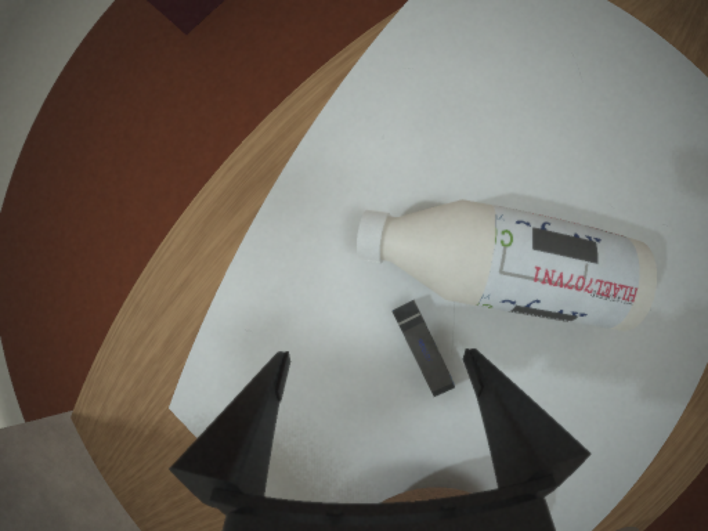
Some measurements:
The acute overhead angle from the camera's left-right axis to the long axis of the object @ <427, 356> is 63 degrees.
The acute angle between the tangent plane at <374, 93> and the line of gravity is 90 degrees.
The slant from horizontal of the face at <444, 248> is 26 degrees.
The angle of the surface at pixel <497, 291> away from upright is 48 degrees.
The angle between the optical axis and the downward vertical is 14 degrees.
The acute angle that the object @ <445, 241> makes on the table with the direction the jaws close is 11 degrees.
